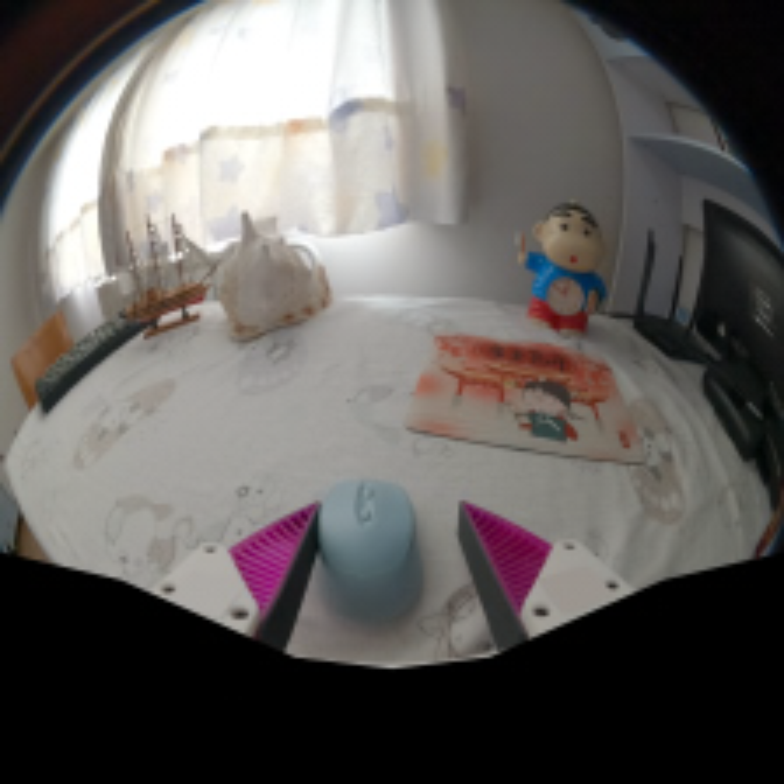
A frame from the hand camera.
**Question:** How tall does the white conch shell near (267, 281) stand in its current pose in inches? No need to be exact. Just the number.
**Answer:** 5

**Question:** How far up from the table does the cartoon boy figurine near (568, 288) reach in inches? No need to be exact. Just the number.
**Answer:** 8

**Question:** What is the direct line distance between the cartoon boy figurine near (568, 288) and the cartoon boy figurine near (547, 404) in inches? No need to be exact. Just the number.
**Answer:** 9

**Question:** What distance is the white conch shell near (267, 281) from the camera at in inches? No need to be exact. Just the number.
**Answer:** 15

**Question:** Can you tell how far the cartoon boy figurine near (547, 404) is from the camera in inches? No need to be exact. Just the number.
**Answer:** 12

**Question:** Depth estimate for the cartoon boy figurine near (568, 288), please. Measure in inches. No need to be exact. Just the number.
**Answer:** 16

